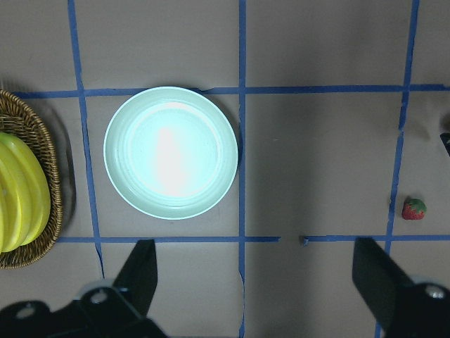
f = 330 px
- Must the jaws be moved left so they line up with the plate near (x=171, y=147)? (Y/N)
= Y
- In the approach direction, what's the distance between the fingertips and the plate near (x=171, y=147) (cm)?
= 33.8
